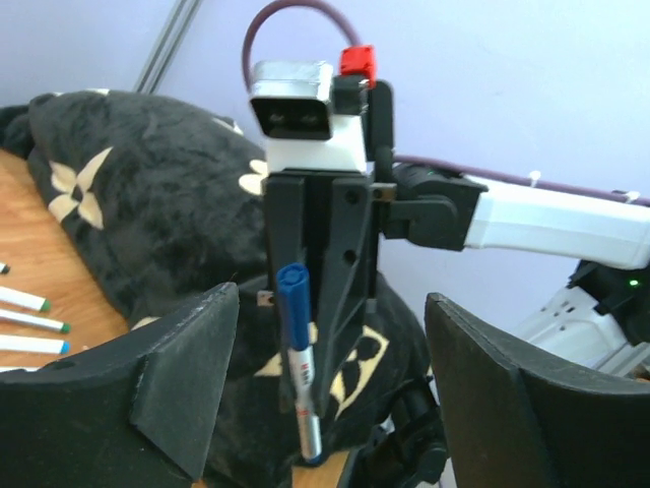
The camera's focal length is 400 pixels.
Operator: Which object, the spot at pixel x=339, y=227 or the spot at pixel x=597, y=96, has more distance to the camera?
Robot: Comparing the spot at pixel x=339, y=227 with the spot at pixel x=597, y=96, the object at greater depth is the spot at pixel x=597, y=96.
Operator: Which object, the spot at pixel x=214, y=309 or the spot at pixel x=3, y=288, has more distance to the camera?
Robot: Comparing the spot at pixel x=214, y=309 with the spot at pixel x=3, y=288, the object at greater depth is the spot at pixel x=3, y=288.
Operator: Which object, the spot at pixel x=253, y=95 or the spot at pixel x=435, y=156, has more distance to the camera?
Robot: Comparing the spot at pixel x=253, y=95 with the spot at pixel x=435, y=156, the object at greater depth is the spot at pixel x=435, y=156.
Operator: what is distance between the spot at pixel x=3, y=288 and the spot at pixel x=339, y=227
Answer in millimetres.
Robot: The real-world distance between the spot at pixel x=3, y=288 and the spot at pixel x=339, y=227 is approximately 375 mm.
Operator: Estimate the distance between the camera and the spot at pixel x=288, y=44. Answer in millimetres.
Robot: From the viewpoint of this photo, the spot at pixel x=288, y=44 is 744 mm away.
